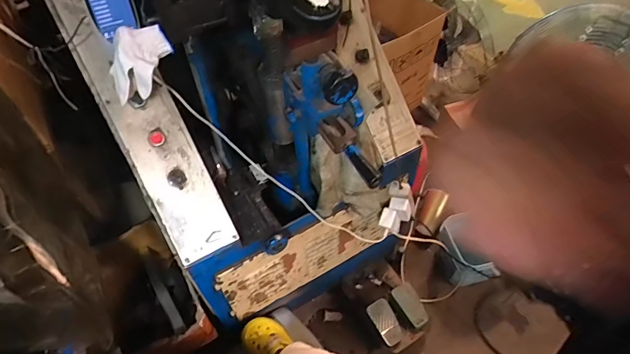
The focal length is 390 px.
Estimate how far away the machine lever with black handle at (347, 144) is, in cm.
62.6
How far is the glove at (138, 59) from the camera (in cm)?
63.4
